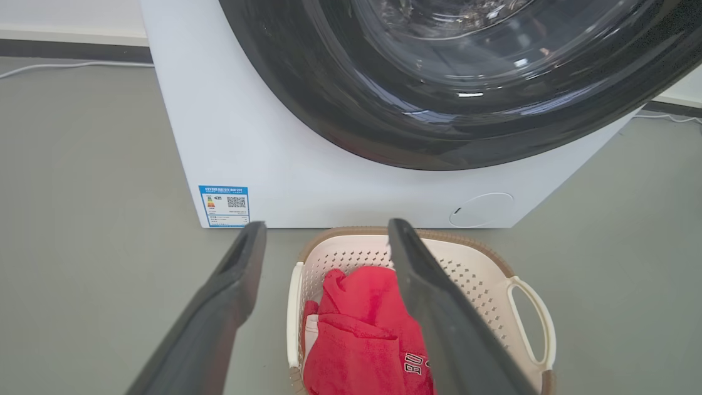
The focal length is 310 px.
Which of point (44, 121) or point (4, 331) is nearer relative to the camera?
point (4, 331)

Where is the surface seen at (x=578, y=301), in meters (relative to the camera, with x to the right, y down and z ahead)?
(0.487, 0.223, 0.664)

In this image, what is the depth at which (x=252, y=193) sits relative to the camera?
461 mm

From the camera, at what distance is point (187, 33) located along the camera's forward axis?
277 mm

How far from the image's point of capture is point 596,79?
33.1 cm

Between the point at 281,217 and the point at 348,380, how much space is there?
10.57 inches

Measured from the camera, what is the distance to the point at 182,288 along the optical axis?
468 millimetres

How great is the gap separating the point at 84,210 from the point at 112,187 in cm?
6.4

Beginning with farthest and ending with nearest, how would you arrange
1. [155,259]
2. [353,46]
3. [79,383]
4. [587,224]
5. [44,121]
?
[587,224], [44,121], [155,259], [79,383], [353,46]

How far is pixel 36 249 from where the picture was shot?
450 mm

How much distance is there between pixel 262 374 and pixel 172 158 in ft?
1.57

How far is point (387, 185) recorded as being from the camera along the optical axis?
18.42 inches

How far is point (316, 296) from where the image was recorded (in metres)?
0.46

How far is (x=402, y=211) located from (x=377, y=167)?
0.12 metres

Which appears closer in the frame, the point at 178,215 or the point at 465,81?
the point at 465,81

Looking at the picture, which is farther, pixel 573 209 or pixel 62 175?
pixel 573 209

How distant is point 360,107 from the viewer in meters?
0.32

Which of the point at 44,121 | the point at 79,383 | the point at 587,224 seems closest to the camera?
the point at 79,383

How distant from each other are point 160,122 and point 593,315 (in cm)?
105.8

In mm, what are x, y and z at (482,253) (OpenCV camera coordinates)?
(187, 80, 445)

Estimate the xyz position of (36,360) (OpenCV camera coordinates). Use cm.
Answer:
(-42.5, 22.1, 36.1)

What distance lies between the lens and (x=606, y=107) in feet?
1.12

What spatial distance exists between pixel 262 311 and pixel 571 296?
2.124ft
